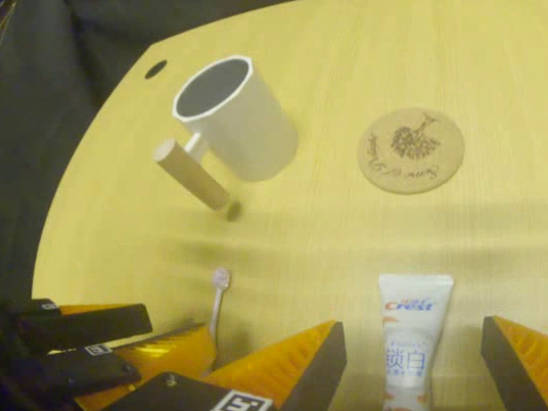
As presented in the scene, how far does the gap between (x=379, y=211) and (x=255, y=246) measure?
108 mm

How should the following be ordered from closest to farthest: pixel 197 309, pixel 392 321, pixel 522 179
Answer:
pixel 392 321
pixel 522 179
pixel 197 309

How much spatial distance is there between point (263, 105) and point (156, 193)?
190 mm

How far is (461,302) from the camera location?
18.0 centimetres

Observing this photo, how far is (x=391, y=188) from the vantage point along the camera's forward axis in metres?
0.239

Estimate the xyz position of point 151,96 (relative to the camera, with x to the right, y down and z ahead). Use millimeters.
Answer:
(-244, -207, 550)

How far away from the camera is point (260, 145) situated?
267 mm

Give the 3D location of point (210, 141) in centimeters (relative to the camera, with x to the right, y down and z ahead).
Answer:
(-5.2, -5.3, 25.0)

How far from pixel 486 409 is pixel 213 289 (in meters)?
0.228

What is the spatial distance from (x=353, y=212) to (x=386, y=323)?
107 mm

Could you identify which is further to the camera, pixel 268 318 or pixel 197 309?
pixel 197 309

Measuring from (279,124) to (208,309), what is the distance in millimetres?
186

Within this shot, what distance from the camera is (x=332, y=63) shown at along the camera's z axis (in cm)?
35.9

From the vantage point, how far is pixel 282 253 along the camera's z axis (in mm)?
260

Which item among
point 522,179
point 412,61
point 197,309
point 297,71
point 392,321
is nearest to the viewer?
point 392,321

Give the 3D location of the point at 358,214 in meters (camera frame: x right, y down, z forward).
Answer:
(0.064, 0.008, 0.246)

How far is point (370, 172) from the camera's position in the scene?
25.4 cm

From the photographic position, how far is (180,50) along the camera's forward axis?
0.629m

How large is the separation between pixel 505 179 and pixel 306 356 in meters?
0.203

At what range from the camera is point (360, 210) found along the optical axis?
247 millimetres

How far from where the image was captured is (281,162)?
294mm

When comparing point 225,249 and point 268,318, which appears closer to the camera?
point 268,318

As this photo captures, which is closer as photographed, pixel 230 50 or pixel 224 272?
pixel 224 272
